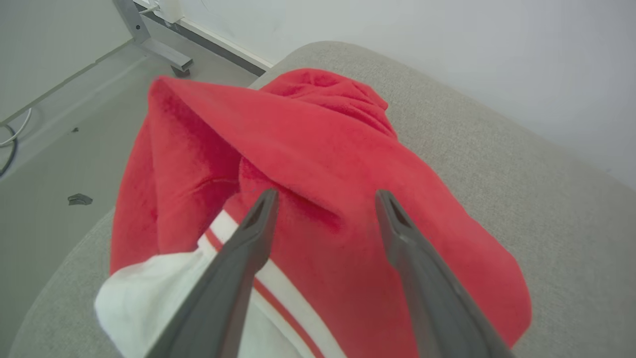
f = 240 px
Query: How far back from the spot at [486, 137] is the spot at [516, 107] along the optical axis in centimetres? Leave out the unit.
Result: 15.8
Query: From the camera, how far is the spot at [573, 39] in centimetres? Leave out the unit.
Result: 31.1
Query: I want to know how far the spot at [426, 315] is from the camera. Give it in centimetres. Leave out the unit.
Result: 6.3
